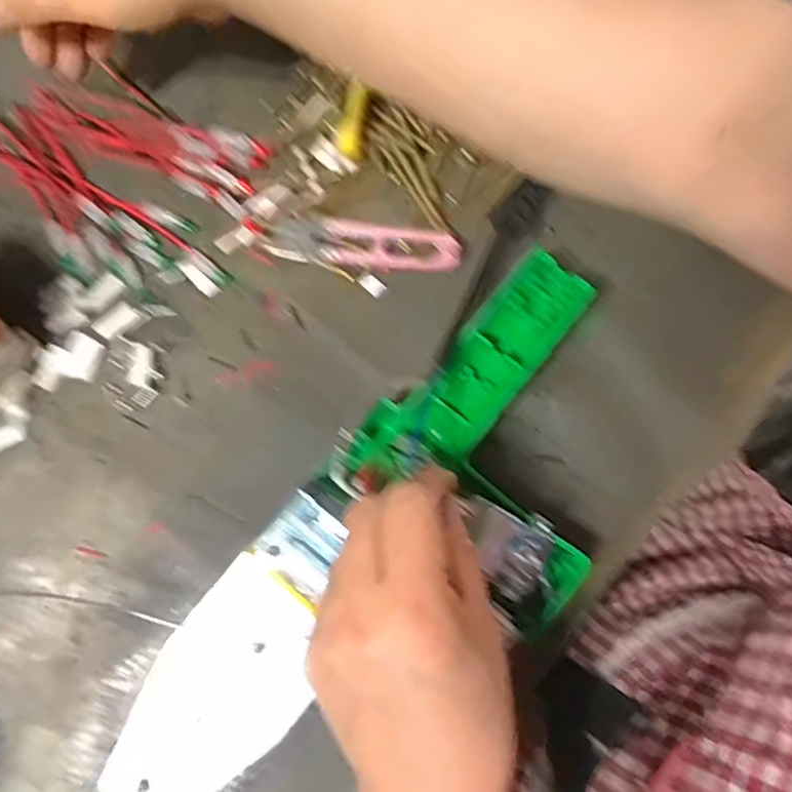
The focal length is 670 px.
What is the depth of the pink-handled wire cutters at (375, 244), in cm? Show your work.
Edges: (270, 234), (464, 257)
Physical size ≈ 10.0 cm
Apparent size = √((464 − 270)² + (257 − 234)²) = 195 px
Distance = focal length × physical size / apparent size = 670 × 10.0 / 195 = 34.4 cm
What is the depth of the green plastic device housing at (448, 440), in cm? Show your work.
Edges: (556, 258), (354, 498)
Physical size ≈ 14.1 cm
Apparent size = √((556 − 354)² + (498 − 258)²) = 314 px
Distance = focal length × physical size / apparent size = 670 × 14.1 / 314 = 30.1 cm
